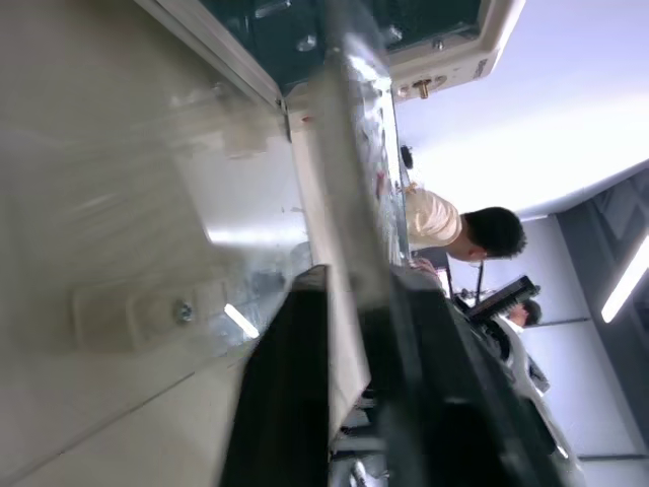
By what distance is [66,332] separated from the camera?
0.123 meters

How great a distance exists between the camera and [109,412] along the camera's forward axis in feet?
0.437

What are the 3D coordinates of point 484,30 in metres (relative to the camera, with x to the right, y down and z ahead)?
(0.108, -0.144, 0.265)

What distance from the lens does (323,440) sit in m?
0.063

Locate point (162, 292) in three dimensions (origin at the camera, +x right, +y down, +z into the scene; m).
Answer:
(-0.065, 0.019, 0.162)

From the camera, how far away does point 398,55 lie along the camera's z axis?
284mm

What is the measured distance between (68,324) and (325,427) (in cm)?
10.0

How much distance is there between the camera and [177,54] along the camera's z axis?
0.194m

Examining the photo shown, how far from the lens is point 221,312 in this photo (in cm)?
19.5

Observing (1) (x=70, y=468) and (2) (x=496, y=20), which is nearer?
(1) (x=70, y=468)

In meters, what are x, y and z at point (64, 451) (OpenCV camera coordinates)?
(-0.077, 0.062, 0.118)

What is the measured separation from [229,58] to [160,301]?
155 millimetres

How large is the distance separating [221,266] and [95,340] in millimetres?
76

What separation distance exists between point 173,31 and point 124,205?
3.82 inches

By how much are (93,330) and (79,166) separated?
56 mm

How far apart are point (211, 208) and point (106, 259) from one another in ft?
0.227

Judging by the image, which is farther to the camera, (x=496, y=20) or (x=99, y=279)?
(x=496, y=20)

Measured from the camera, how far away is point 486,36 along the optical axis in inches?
10.58

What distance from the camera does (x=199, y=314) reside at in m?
0.181

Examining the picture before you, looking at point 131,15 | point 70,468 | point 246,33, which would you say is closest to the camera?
point 70,468

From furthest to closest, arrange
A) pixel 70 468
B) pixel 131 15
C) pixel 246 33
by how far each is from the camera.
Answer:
pixel 246 33 > pixel 131 15 > pixel 70 468

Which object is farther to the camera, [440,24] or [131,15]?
[440,24]

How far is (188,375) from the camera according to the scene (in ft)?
0.554
